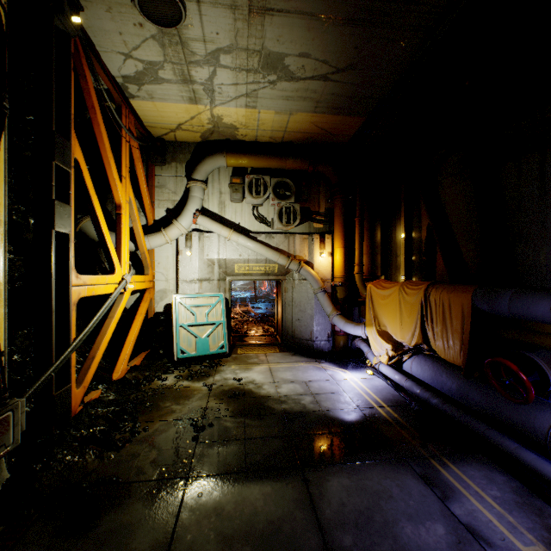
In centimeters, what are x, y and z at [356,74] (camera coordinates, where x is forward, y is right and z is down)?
(621, 183, -453)

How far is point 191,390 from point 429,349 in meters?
5.59

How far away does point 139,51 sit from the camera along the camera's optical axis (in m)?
5.57

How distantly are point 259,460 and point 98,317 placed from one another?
13.3ft

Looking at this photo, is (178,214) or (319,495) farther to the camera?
(178,214)

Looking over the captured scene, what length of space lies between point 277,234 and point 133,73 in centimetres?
558

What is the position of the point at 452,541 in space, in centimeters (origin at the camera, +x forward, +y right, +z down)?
(272, 174, 263)

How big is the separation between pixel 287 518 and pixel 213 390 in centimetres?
366

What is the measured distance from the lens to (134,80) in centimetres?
640

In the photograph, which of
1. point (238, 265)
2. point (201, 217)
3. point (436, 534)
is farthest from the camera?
point (238, 265)

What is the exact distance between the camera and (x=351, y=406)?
5.52 metres

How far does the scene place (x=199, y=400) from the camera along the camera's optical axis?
5781mm

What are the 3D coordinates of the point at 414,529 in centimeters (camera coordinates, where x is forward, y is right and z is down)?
(285, 144, 263)

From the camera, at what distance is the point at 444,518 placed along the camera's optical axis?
298 cm

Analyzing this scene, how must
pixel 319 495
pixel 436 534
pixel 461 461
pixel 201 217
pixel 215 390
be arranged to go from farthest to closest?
pixel 201 217 → pixel 215 390 → pixel 461 461 → pixel 319 495 → pixel 436 534

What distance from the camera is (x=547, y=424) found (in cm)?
371

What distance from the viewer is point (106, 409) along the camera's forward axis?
523 centimetres

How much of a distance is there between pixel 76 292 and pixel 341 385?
5.85 meters

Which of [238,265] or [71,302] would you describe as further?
[238,265]

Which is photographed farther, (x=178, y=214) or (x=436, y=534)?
(x=178, y=214)

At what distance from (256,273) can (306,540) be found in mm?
7660

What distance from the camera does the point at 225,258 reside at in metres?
9.27

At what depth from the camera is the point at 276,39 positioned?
5.28 meters
